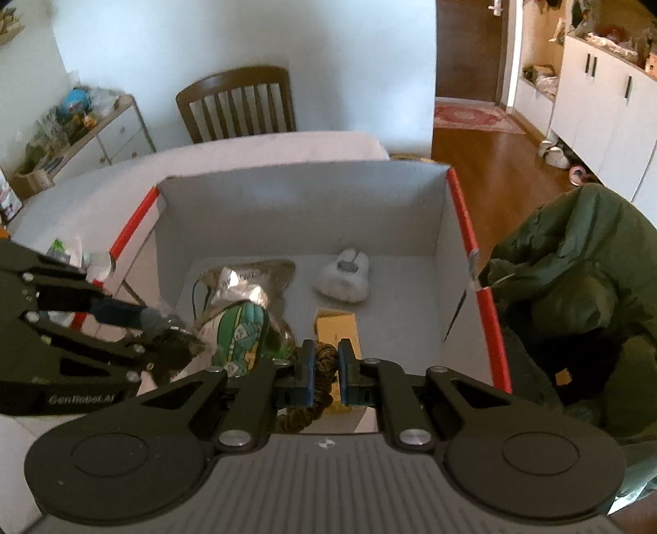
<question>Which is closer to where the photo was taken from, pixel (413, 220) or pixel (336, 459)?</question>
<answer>pixel (336, 459)</answer>
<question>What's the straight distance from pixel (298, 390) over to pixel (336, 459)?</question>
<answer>35 mm</answer>
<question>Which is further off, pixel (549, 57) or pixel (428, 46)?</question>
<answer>pixel (549, 57)</answer>
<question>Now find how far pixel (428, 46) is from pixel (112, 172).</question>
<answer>989 mm</answer>
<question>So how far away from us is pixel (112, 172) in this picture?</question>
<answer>527 mm</answer>
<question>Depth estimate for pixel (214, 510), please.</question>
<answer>37 mm</answer>
